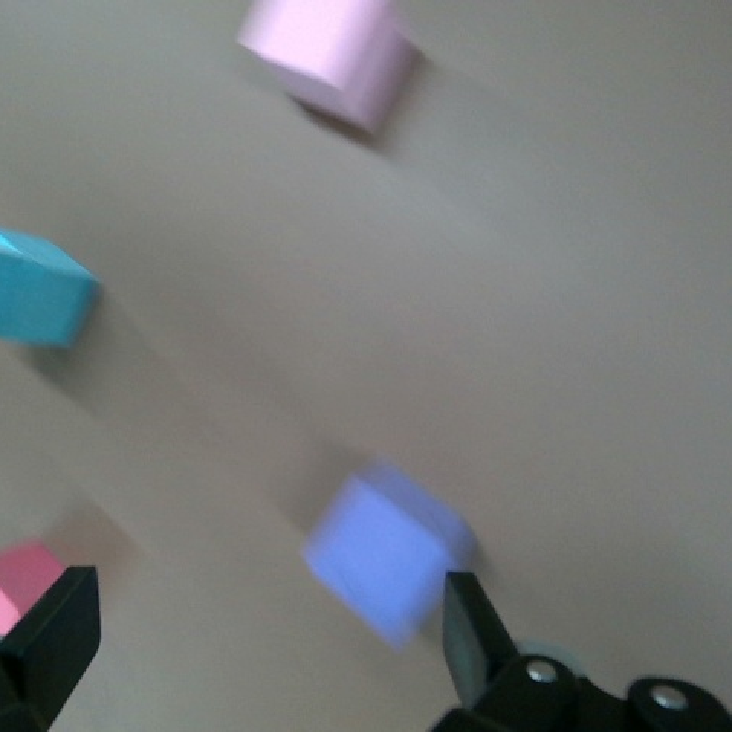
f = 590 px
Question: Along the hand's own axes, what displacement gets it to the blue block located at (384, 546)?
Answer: right: 4.8 centimeters, down: 5.1 centimeters, forward: 14.3 centimeters

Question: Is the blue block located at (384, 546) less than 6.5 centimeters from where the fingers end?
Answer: no

